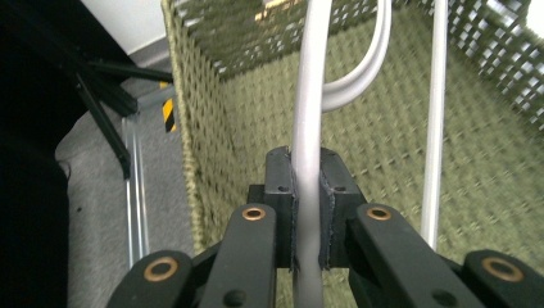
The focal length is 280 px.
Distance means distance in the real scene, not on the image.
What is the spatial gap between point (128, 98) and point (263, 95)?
114.8 centimetres

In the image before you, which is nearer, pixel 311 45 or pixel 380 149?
pixel 311 45

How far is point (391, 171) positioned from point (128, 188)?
3.649 feet

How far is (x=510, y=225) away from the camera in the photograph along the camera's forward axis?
0.679 feet

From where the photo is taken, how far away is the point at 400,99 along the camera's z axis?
27.6 cm

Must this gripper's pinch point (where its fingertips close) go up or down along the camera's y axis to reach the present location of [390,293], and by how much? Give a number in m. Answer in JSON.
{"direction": "down", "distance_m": 0.020}

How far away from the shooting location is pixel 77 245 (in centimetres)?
105.1

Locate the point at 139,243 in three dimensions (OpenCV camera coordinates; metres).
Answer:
(-0.481, 0.322, 0.998)

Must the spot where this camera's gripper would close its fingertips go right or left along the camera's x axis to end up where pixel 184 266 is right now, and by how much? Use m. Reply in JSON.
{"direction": "left", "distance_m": 0.029}

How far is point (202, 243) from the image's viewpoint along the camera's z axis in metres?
0.145

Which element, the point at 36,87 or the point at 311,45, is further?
the point at 36,87

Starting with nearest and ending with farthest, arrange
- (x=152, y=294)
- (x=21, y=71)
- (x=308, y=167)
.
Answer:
(x=152, y=294) < (x=308, y=167) < (x=21, y=71)

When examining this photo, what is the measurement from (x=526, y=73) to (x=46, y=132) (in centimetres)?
146.1

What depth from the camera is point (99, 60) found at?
1.085 meters

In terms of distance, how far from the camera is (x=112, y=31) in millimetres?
1221

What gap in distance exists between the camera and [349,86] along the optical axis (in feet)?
0.424

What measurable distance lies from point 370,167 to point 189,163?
0.541 feet

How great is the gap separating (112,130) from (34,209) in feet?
1.261

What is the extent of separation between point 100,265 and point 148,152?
0.456 m

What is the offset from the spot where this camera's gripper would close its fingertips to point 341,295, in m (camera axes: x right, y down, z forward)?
(0.045, 0.104, 0.103)

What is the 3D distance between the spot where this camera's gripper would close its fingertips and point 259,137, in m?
0.191

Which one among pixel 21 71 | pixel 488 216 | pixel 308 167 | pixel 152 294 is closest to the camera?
pixel 152 294

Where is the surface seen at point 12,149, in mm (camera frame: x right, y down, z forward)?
(-934, -16, 991)

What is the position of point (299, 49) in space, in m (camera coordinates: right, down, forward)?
(0.033, -0.129, 0.343)

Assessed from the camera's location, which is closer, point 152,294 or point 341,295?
point 152,294

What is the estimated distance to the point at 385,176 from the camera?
9.77 inches

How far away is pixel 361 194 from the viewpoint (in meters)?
0.080
